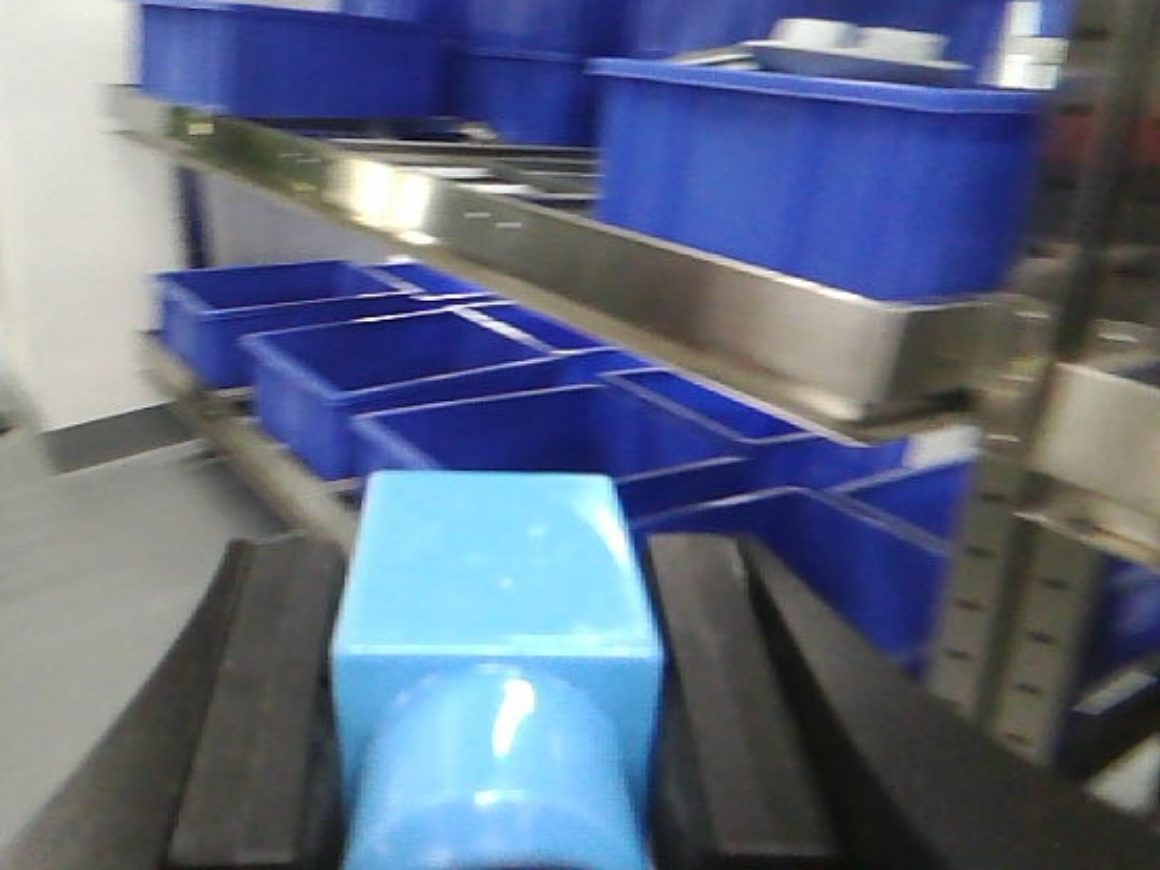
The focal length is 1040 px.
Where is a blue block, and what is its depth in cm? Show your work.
Pixel: (499, 658)
Edges: (333, 671), (660, 671)
Apparent span = 660 - 333 = 327 px
Physical span ≈ 2.9 cm
Distance from the camera = focal length · physical span / apparent span = 1040 · 2.9 / 327 = 9.2 cm
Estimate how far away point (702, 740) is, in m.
0.09
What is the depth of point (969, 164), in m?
0.75
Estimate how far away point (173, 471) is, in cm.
245.6
